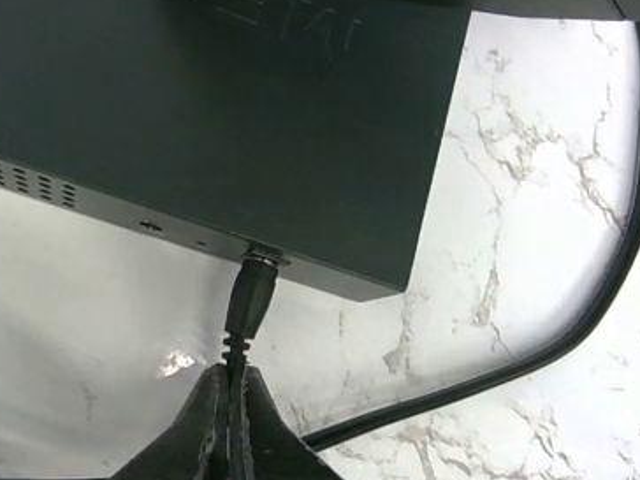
Q1. Checking: how far is pixel (628, 313) from my camera right now (metres)? A rough figure will do.
A1. 0.20

Q2. distance pixel (436, 92) and pixel (454, 218)
(Unit: metres) A rough figure will do.
A2. 0.04

Q3. Find the distance between pixel (78, 48) and pixel (628, 313). (Unit: metres) A rough figure will do.
A3. 0.16

Q4. For the log: distance between pixel (489, 174) and pixel (312, 405) (metres)? A rough figure will do.
A4. 0.08

